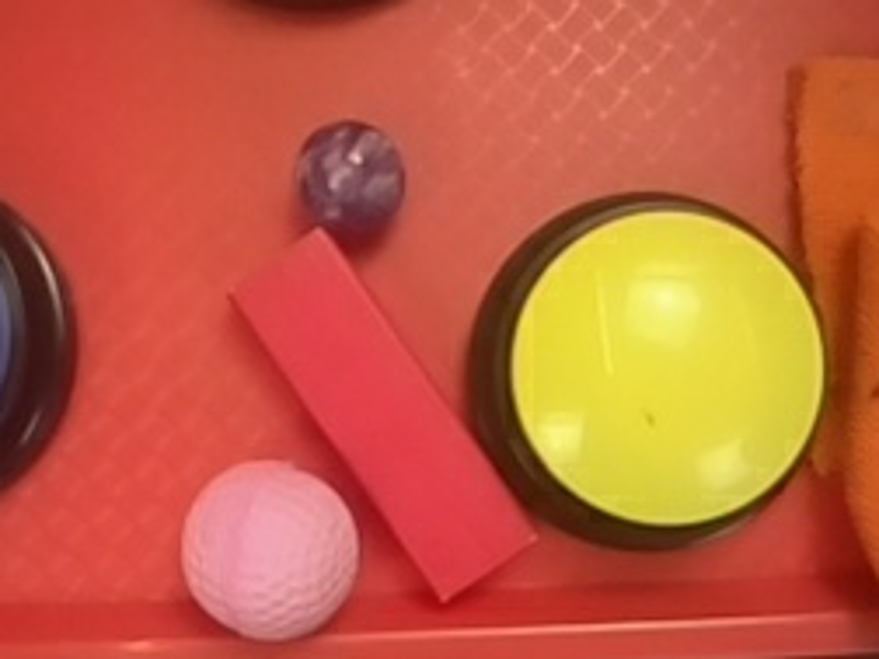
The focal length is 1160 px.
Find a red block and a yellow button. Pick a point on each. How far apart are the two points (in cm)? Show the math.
Red block: pixel (378, 413), depth: about 27.5 cm
Yellow button: pixel (664, 371), depth: about 25.7 cm
Gap across the image: about 6.5 cm
Depth gap = 27.5 - 25.7 = 1.8 cm
Distance = sqrt(gap across the image^2 + depth gap^2) = sqrt(6.5^2 + 1.8^2) = 6.7 cm
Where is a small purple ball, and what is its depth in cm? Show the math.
Position in the image: (350, 183)
Edges: (300, 148), (396, 212)
Apparent size = sqrt((396 - 300)^2 + (212 - 148)^2) = 115 px
Actual size: about 2.7 cm
Depth = focal length * actual size / apparent size = 1160 * 2.7 / 115 = 27.2 cm
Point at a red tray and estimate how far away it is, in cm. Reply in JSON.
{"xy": [678, 99], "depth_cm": 29.2}
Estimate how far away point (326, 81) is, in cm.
29.0
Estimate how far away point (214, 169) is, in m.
0.289
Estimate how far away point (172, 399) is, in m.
0.286
